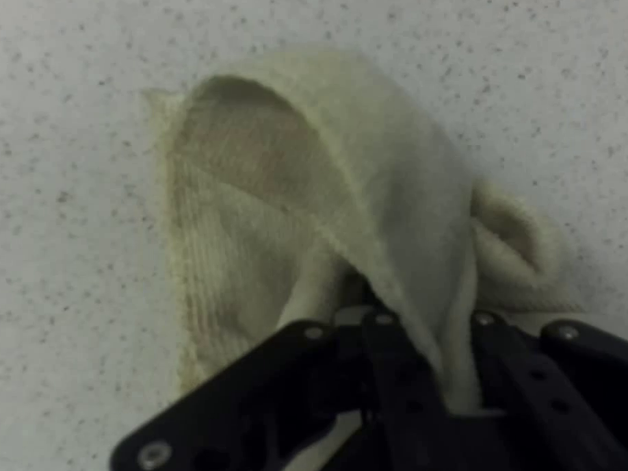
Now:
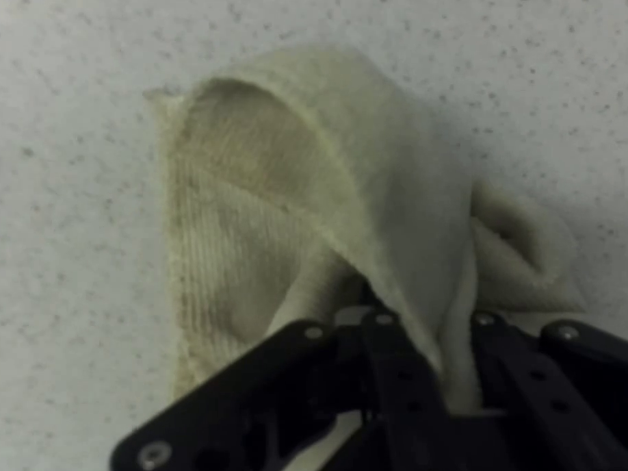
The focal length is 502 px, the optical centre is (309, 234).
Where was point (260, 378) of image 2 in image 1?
on the gripper
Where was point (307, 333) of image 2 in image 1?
on the gripper
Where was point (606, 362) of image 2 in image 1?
on the gripper
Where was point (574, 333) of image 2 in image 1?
on the gripper
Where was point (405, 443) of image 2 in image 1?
on the gripper
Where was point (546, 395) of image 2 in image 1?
on the gripper
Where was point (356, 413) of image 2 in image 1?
on the gripper
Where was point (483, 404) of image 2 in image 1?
on the gripper
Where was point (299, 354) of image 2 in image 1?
on the gripper
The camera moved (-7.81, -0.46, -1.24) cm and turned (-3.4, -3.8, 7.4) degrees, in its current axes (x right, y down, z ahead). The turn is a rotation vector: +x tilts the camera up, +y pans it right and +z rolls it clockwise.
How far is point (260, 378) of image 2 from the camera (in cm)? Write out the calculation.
In image 1: it moves with the camera, so can't triangulate
Depth ≈ 10.3 cm
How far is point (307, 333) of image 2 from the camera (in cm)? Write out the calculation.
In image 1: it moves with the camera, so can't triangulate
Depth ≈ 11.9 cm
